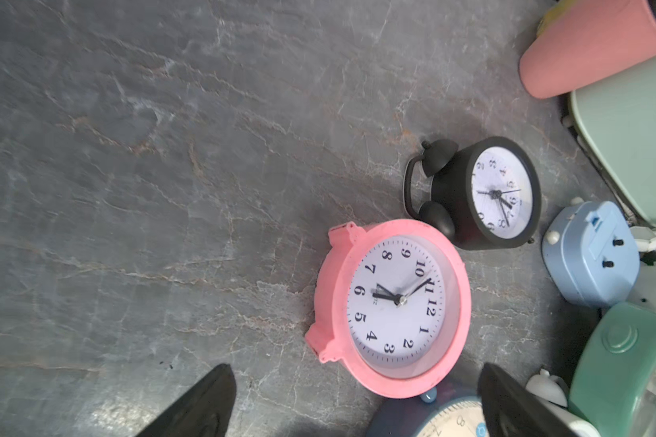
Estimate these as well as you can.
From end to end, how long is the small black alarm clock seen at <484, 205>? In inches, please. Approx. 4.8 inches
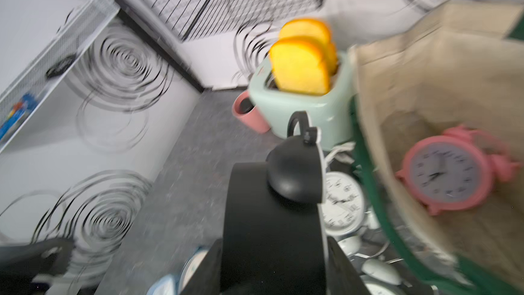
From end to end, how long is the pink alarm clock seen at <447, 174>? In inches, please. Approx. 5.7 inches
